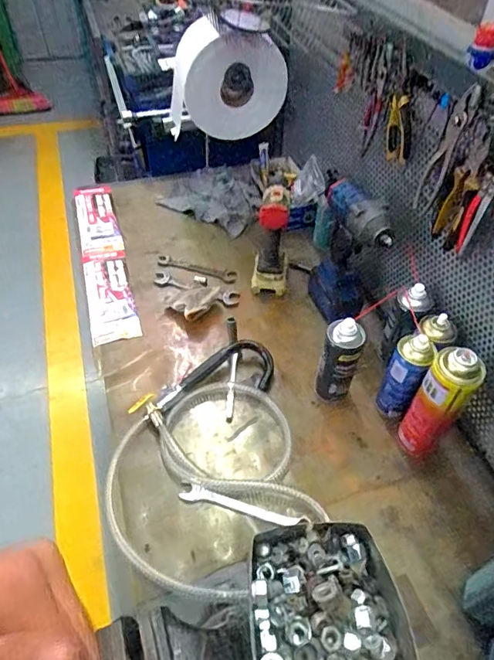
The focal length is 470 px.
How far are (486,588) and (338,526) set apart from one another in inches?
10.11

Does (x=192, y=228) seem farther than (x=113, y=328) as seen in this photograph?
Yes

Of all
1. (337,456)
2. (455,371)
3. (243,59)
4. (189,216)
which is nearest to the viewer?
(455,371)

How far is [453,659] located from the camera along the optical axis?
0.604m

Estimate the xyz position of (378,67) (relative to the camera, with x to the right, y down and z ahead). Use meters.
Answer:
(0.242, -0.481, 0.856)

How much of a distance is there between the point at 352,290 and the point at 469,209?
312 mm

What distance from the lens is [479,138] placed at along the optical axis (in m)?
0.654

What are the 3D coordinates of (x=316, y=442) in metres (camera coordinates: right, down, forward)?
(0.121, 0.197, 0.818)

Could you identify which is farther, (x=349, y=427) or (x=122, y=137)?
(x=122, y=137)

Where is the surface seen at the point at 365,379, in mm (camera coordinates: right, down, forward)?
(230, 95, 907)

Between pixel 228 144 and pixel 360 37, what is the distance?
53.8cm

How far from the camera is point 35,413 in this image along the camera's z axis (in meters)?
1.775

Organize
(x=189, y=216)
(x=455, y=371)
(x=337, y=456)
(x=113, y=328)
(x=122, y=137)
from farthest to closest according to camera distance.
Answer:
(x=122, y=137), (x=189, y=216), (x=113, y=328), (x=337, y=456), (x=455, y=371)

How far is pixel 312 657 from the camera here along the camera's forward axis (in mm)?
407

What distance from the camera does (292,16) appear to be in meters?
1.109

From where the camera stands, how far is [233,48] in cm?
106.7

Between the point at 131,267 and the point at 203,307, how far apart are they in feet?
0.812

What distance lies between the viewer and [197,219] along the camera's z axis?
49.07 inches

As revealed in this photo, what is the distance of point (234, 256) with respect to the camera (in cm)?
112.9

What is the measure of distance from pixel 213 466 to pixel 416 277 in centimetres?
48.1

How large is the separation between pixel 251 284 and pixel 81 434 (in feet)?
3.461

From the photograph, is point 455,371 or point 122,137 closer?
point 455,371

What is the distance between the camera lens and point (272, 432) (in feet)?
2.701
